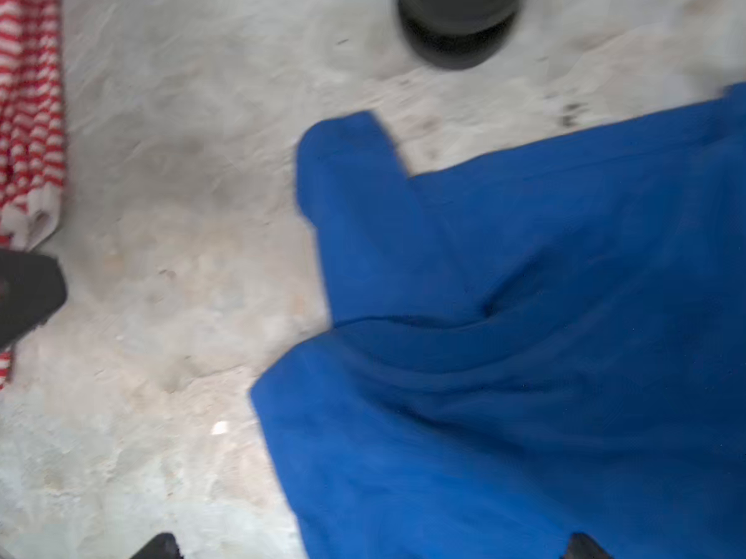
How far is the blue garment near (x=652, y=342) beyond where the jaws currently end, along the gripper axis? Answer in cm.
Approximately 8.8 cm.

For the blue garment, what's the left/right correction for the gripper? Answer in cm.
Estimate: 12.3 cm to the right.

